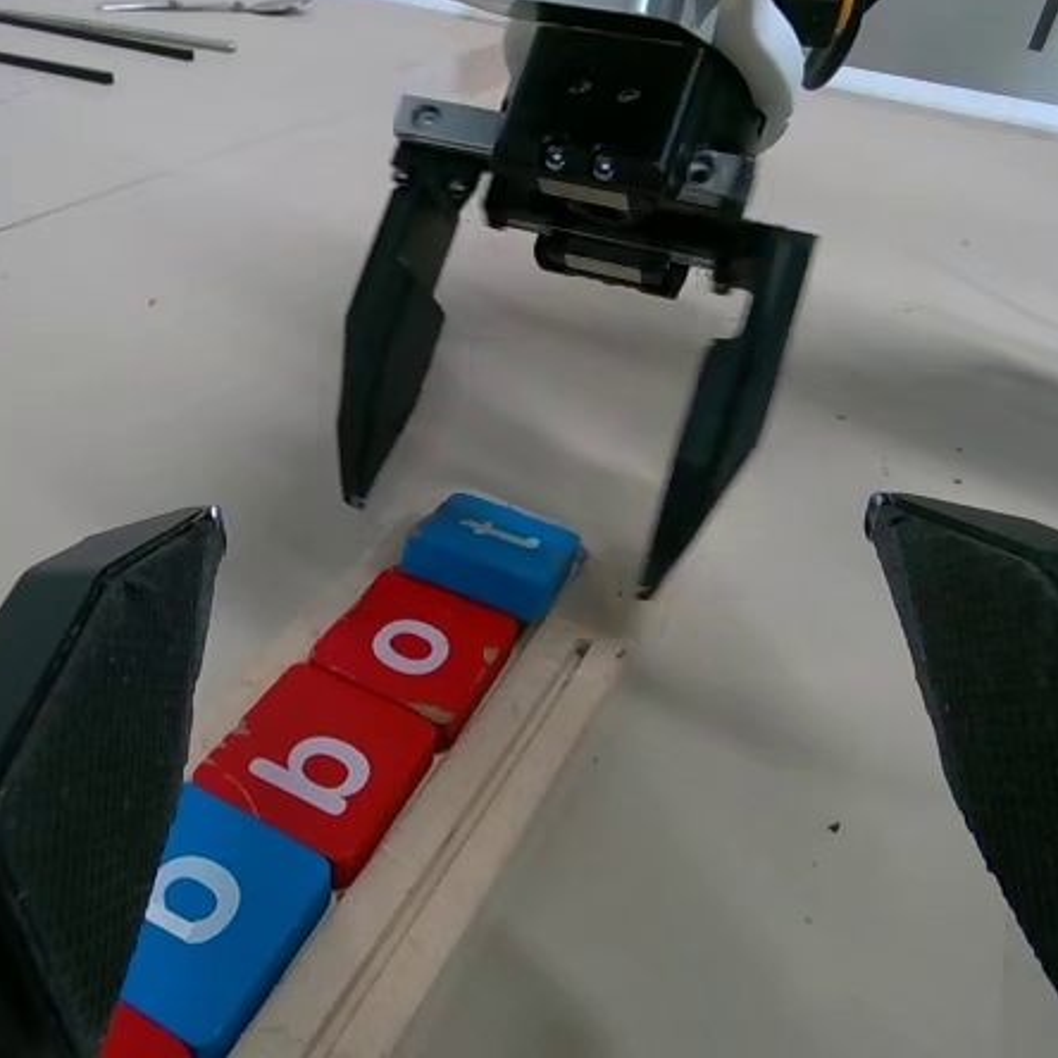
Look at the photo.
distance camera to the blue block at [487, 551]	191 mm
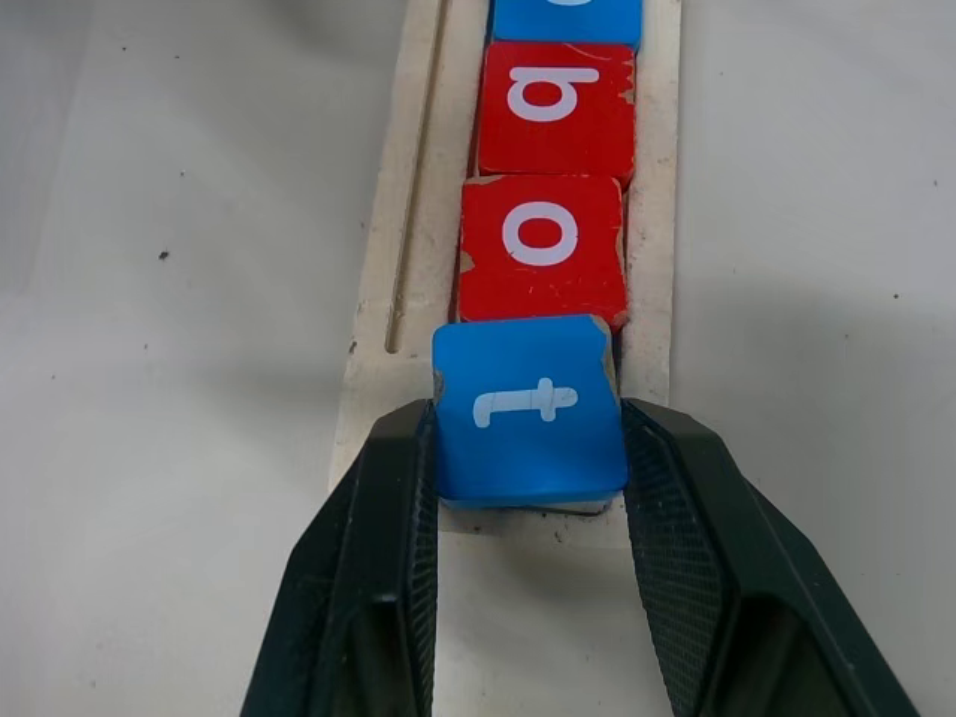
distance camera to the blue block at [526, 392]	92 mm
